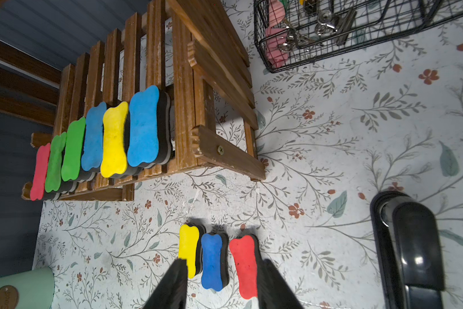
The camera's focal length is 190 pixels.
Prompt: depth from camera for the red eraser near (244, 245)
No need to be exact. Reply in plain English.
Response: Somewhere near 0.26 m.

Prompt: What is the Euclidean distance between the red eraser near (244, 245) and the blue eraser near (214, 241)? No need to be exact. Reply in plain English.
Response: About 0.05 m, straight-line.

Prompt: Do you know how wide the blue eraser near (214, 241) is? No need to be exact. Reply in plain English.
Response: 0.04 m, roughly.

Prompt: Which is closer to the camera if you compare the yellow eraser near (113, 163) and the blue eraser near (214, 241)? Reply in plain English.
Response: The yellow eraser is the nearer one.

